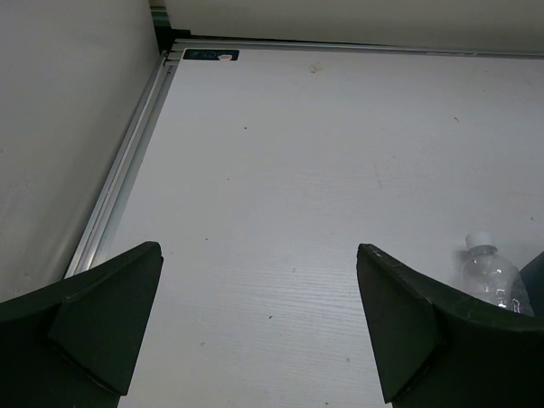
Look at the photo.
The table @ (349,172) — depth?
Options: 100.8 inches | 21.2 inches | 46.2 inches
21.2 inches

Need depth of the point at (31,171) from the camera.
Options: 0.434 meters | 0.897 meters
0.434 meters

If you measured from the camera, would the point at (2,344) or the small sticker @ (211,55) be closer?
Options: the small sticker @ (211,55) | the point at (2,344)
the point at (2,344)

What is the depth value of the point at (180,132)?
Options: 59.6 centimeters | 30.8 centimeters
59.6 centimeters

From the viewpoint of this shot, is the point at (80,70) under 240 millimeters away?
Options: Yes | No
No

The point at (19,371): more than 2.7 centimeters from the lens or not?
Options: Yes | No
Yes

